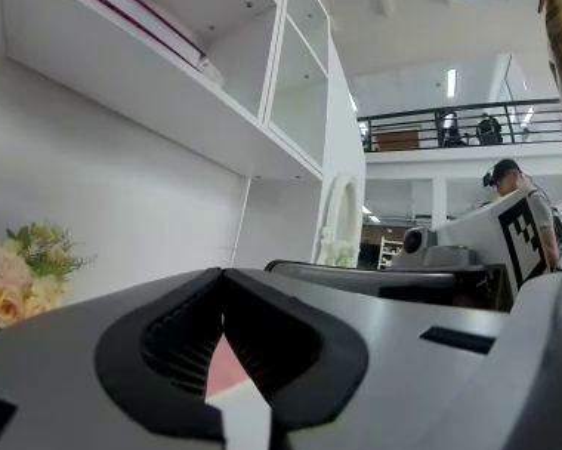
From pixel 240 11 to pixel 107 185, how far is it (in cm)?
49.7

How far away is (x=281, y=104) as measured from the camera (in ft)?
2.195

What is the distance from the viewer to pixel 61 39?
4.61 inches

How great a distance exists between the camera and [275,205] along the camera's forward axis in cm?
67.4

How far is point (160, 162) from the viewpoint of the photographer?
0.432 meters

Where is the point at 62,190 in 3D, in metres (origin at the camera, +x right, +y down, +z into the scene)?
(-0.372, -0.037, 0.269)

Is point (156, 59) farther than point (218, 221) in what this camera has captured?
No

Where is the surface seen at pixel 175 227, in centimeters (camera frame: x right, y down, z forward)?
(-25.0, 1.4, 50.3)

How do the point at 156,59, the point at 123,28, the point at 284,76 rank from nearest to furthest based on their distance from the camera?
the point at 123,28 < the point at 156,59 < the point at 284,76

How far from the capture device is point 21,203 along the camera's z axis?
212 millimetres

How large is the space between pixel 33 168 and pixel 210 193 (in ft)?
1.390

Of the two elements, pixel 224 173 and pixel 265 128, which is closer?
pixel 265 128

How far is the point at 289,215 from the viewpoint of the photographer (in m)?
0.658

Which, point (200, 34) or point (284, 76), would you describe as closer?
point (200, 34)

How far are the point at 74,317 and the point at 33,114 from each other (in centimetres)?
41.0

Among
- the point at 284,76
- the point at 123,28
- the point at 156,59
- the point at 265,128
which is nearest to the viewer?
the point at 123,28

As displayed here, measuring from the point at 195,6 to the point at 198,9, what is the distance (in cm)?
1.1

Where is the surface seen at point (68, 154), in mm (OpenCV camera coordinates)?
(-366, -102, 263)

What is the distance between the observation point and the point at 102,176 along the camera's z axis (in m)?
0.328

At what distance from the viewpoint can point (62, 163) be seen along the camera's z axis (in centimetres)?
25.8

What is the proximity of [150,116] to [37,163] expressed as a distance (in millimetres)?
225

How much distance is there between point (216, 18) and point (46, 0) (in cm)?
43.4

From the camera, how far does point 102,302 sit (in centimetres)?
6.7
